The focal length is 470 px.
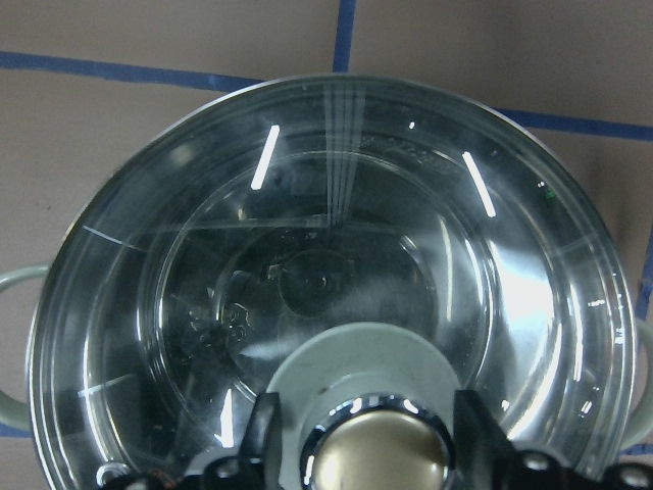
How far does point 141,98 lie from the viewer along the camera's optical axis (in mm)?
292

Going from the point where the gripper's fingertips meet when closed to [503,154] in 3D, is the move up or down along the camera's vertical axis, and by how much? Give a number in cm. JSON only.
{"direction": "up", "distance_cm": 9.5}

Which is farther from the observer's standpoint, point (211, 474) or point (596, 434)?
point (596, 434)

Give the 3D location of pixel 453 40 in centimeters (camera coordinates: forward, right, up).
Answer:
(30.2, 7.8, 13.1)

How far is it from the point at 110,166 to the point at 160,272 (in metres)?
0.119

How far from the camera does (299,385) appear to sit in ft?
0.512

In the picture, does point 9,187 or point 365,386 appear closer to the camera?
point 365,386

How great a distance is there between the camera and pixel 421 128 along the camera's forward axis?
0.646ft

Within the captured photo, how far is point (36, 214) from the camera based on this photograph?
29.8 cm

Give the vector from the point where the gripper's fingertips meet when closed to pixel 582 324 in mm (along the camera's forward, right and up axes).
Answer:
(43, 97, 24)

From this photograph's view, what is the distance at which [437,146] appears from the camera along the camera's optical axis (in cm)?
20.2

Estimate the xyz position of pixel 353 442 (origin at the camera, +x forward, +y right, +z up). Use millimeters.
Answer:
(133, 6, -56)

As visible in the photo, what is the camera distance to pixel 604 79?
1.032 ft

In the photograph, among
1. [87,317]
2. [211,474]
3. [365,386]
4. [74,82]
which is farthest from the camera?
[74,82]

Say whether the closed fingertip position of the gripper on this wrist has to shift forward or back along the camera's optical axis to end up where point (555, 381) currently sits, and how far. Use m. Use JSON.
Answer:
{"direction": "forward", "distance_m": 0.053}

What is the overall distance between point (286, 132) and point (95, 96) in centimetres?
16.3

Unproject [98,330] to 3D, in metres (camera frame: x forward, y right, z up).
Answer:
(0.191, -0.094, -0.035)

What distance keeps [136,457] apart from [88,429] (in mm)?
27

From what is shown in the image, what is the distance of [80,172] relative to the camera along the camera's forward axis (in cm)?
29.6

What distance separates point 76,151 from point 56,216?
43 millimetres

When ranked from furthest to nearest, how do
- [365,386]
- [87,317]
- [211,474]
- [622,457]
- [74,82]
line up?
[622,457] → [74,82] → [87,317] → [365,386] → [211,474]

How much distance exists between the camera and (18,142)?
290mm

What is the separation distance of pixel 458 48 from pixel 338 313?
187mm

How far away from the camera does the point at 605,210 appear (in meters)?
0.328

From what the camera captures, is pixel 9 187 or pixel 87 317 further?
pixel 9 187

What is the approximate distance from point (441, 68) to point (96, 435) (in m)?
0.277

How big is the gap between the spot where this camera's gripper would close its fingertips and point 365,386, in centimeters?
2.2
